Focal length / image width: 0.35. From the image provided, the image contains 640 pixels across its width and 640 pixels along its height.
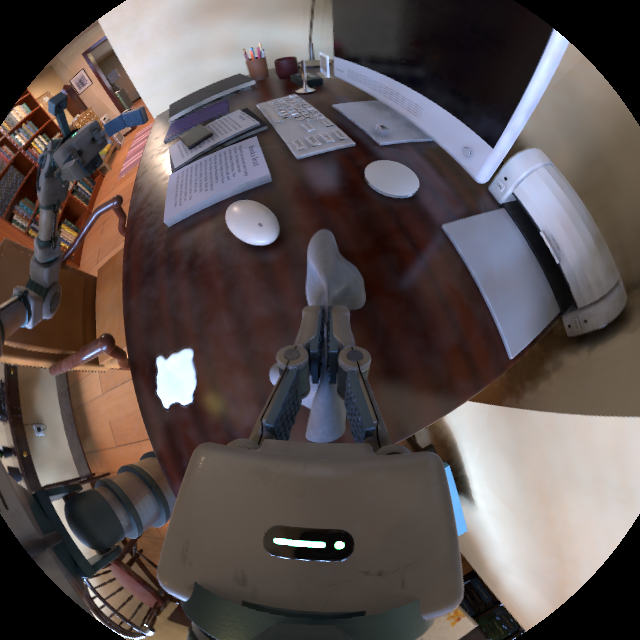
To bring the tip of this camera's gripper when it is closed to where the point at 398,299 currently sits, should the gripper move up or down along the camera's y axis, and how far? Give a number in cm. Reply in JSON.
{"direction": "up", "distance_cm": 3.4}

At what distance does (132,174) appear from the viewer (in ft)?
5.010

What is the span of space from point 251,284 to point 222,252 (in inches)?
2.91

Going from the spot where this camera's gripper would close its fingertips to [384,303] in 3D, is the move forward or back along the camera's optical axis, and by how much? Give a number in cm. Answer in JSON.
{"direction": "forward", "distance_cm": 12.7}

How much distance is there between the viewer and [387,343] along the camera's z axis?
0.829ft

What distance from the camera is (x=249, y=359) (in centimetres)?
25.6

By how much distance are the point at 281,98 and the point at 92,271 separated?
212.0 centimetres

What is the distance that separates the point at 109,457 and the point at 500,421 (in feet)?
6.885

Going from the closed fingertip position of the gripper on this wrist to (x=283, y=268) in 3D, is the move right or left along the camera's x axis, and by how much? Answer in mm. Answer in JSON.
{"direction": "left", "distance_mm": 50}

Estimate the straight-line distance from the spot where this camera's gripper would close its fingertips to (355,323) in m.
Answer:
0.129

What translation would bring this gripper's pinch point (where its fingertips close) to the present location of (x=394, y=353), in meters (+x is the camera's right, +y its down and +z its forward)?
(0.083, 0.030, 0.113)

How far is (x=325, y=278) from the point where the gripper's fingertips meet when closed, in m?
0.035

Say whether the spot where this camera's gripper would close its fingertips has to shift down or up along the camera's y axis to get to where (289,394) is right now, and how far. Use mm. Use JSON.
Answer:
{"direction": "down", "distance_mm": 21}

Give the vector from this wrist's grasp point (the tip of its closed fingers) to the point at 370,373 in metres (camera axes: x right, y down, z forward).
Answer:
(0.054, 0.052, 0.110)

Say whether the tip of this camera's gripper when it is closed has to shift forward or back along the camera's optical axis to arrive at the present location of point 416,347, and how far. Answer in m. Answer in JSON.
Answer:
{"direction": "forward", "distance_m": 0.113}

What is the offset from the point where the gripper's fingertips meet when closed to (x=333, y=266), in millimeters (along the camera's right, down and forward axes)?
(5, -44, 10)

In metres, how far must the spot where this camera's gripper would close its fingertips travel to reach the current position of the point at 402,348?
0.149

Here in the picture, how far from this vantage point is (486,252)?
0.265 metres

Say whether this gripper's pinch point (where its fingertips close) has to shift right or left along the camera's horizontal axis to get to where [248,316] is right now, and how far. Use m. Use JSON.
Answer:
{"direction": "left", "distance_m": 0.091}

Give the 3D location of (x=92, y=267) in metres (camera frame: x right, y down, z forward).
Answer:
(-2.066, -0.477, 1.257)
